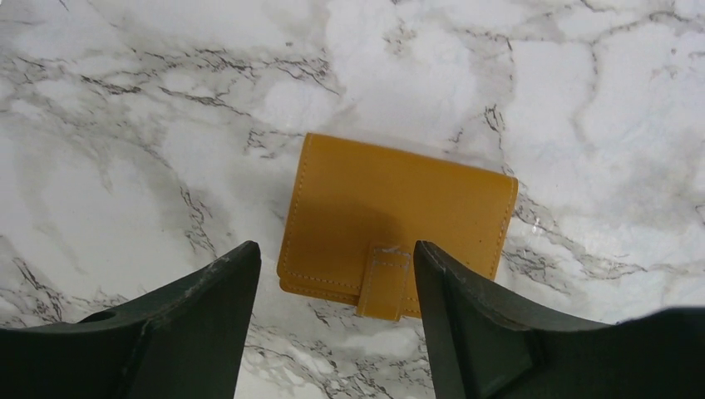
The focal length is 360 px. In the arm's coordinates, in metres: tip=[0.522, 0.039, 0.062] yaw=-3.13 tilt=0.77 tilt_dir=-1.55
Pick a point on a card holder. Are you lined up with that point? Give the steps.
Card holder: at (380, 199)
Spot straight below the gripper: (341, 239)
Offset right in the image ≈ 0.018 m
Offset up in the image ≈ 0.019 m
Image right, in the arm's axes = (cos(yaw), sin(yaw)) = (cos(-3.13), sin(-3.13)) = (-1.000, -0.012)
Image up, in the arm's axes = (-sin(yaw), cos(yaw)) = (0.012, -1.000)
Move = offset right × image right + offset up × image up = 0.018 × (-1.000, -0.012) + 0.019 × (0.012, -1.000) = (-0.018, -0.019) m
New position = tip + move = (0.522, 0.039) + (-0.018, -0.019) = (0.504, 0.020) m
Distance to move = √((-0.018)² + (-0.019)²) = 0.026 m
Lined up (within 0.02 m)? 0.026 ≥ 0.02, so no
